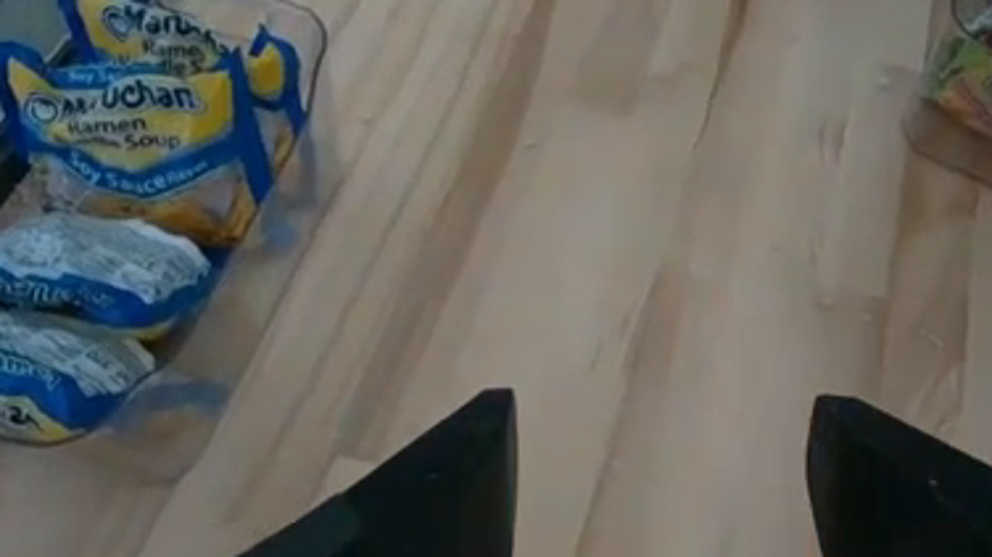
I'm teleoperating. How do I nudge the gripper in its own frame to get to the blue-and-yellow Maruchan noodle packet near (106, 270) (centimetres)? Move the gripper 24.7cm left, 7.6cm down and 29.0cm forward.
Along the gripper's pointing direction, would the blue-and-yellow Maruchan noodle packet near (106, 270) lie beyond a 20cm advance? Yes.
